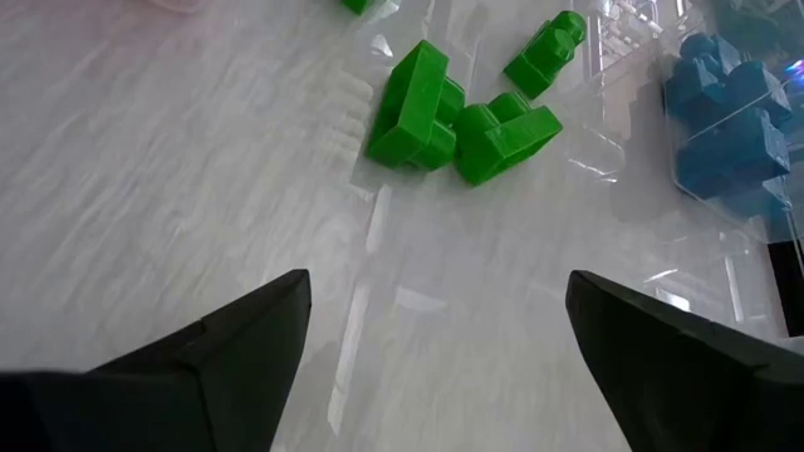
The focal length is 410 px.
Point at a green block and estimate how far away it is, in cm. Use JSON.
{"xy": [411, 138], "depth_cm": 19.3}
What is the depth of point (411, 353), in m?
0.188
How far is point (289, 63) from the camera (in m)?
0.211
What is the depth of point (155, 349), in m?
0.064
